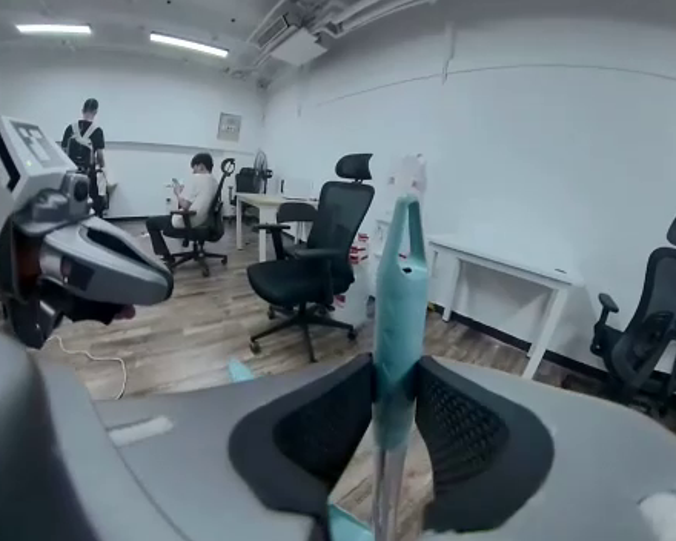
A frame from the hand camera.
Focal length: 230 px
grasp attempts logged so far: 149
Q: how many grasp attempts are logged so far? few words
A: 149 grasp attempts
Q: More than 0.8 m between the camera and the spot at <438, 171>?
A: yes
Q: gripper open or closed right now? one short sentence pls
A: The gripper is closed on a teal handle.
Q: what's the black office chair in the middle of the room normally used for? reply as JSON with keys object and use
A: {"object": "office chair", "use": "sitting at a desk"}
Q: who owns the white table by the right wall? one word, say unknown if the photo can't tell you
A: Unknown
